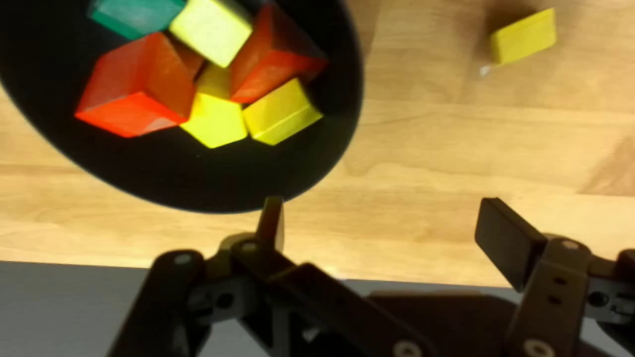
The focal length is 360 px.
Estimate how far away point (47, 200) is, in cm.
32.8
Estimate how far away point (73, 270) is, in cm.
40.0
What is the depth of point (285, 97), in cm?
19.7
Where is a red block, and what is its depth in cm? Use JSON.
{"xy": [279, 56], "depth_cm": 17.9}
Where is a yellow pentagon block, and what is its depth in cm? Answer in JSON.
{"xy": [283, 113], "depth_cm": 20.0}
